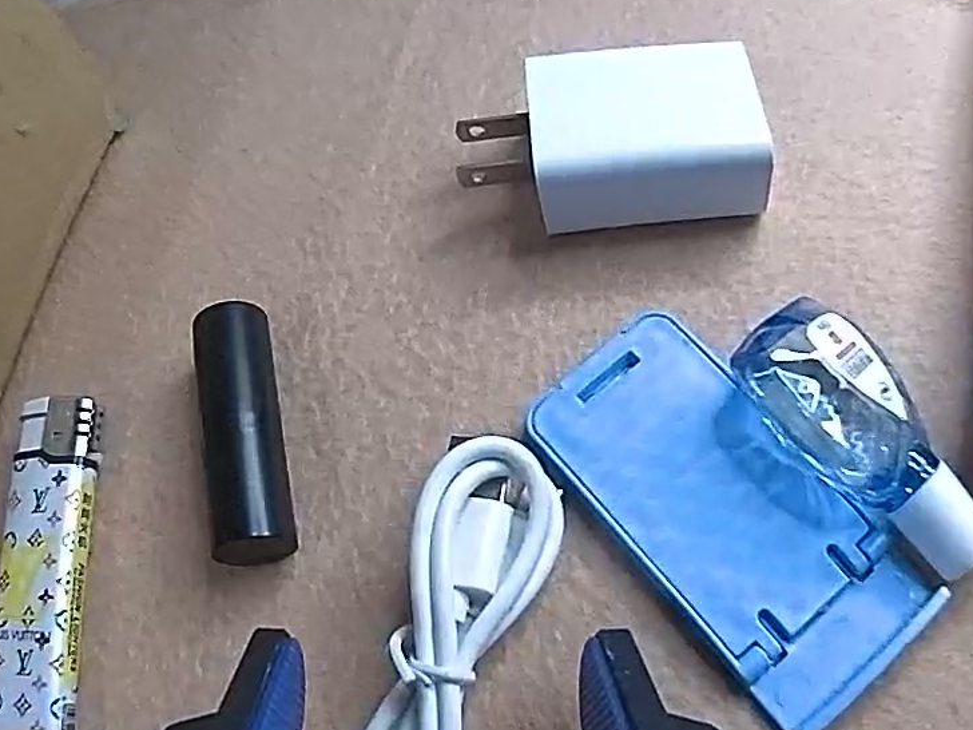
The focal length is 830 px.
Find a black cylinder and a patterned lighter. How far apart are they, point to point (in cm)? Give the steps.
Black cylinder: pixel (230, 338), depth ≈ 16.0 cm
Patterned lighter: pixel (59, 429), depth ≈ 17.0 cm
Difference in the image plane ≈ 4.6 cm
Depth difference = 17.0 − 16.0 = 1.0 cm
Total distance = √(difference in the image plane² + depth difference²) = √(4.6² + 1.0²) = 4.7 cm
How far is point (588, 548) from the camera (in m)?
0.144
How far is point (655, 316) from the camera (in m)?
0.151
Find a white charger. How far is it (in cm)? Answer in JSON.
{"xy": [631, 134], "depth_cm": 14.6}
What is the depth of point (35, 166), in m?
0.183
